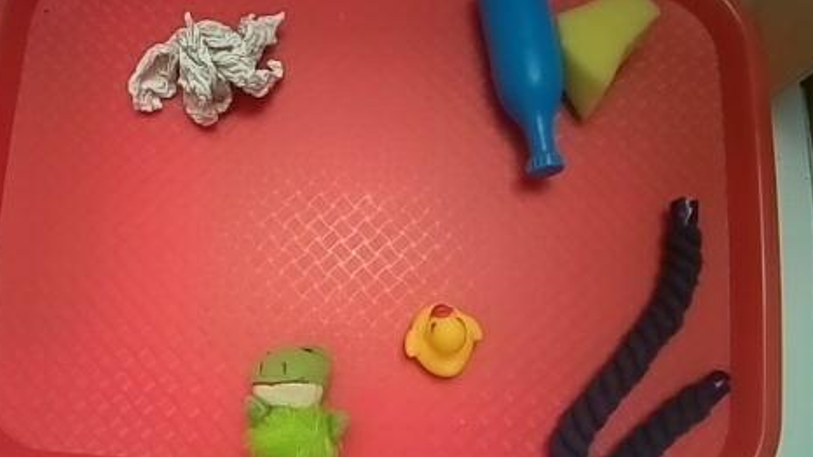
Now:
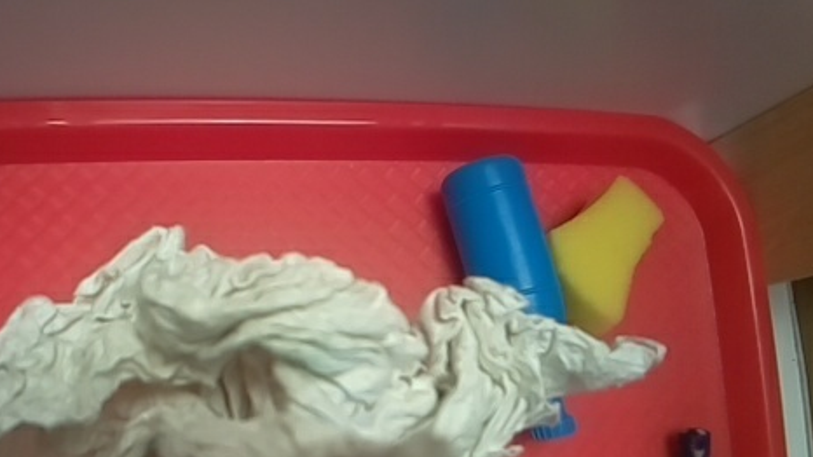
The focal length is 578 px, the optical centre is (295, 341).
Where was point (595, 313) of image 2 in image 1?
[589, 75]
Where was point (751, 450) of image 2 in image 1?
[745, 232]
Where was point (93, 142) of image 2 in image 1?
out of view
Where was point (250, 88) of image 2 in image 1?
out of view
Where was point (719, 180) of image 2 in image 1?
[728, 5]
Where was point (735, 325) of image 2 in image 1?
[738, 126]
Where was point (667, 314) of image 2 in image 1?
[674, 113]
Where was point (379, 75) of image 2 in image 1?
out of view
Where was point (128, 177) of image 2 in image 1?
out of view
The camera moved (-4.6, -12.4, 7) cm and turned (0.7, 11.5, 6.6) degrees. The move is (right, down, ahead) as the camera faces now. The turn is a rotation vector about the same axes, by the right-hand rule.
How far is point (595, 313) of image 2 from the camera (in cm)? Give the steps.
Same point in image 1: (589, 75)
Lens distortion: too large to triangulate
Depth by eye ≈ 21.8 cm
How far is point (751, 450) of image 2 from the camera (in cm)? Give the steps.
Same point in image 1: (745, 232)
Lens distortion: too large to triangulate
Depth by eye ≈ 24.8 cm
